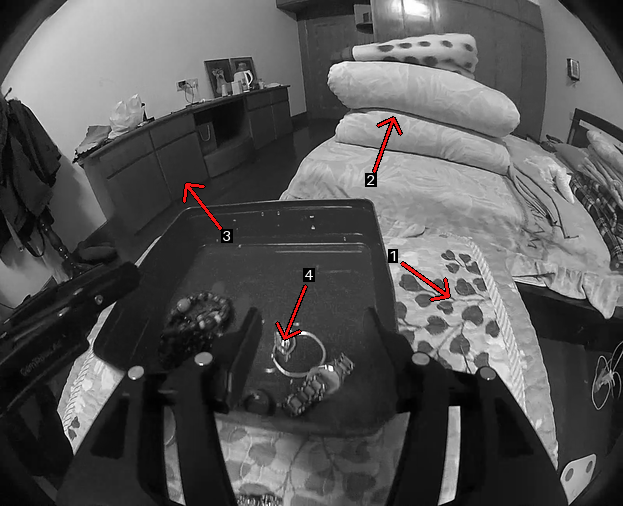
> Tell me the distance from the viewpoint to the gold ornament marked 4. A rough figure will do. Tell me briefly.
21 cm or so.
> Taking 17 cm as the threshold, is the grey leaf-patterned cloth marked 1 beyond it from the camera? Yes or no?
Yes
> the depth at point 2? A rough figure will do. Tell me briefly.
Around 63 cm.
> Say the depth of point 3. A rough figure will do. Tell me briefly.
Close to 148 cm.
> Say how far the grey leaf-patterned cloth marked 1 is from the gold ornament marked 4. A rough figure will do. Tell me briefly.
They're about 18 cm apart.
